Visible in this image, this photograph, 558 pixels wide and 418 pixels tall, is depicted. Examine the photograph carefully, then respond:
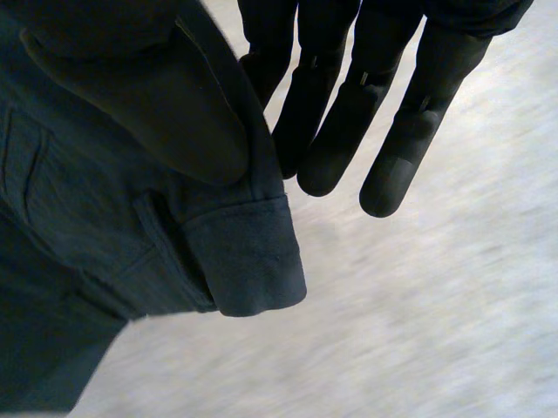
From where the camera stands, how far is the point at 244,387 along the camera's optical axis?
53.3 centimetres

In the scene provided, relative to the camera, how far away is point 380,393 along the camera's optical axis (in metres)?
0.564

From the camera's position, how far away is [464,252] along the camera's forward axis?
0.619 m

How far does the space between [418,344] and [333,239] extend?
0.764ft

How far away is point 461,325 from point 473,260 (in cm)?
11.7

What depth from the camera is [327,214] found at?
0.592 meters

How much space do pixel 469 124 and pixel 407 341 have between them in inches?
16.61

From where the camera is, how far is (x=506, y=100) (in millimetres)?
671

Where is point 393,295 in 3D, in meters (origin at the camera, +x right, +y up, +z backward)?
(0.202, -0.154, -0.590)

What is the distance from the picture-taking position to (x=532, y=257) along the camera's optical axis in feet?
2.085

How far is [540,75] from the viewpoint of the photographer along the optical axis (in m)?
0.688

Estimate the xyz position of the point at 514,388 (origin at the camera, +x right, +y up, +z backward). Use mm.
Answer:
(420, -322, -598)

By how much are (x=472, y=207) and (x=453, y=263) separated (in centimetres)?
11.2

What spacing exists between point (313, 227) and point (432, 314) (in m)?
0.259

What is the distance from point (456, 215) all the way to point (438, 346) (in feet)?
0.766

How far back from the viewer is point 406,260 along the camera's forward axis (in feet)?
1.973

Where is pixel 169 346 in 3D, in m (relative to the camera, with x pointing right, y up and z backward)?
(-0.164, -0.216, -0.526)

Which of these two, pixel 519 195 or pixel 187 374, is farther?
pixel 519 195

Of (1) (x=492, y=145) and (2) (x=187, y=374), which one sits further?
(1) (x=492, y=145)

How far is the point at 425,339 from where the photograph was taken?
587mm
